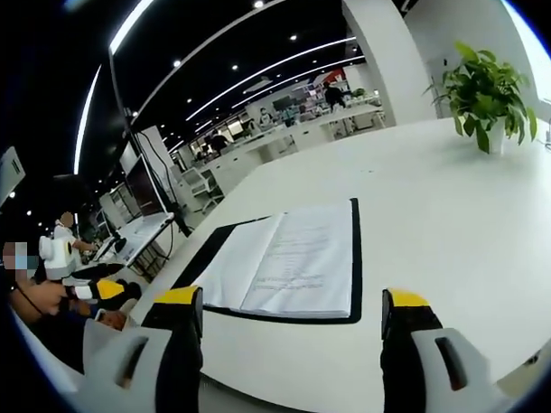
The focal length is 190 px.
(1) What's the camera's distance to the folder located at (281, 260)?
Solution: 360 millimetres
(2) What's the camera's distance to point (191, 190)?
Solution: 3304 millimetres
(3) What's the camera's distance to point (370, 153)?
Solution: 671 millimetres
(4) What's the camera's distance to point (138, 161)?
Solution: 551 millimetres
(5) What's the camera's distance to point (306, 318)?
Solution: 239 millimetres
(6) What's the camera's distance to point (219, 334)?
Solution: 267 millimetres
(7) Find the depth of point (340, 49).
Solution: 4500 millimetres
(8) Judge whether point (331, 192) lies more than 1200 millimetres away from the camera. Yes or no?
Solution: no
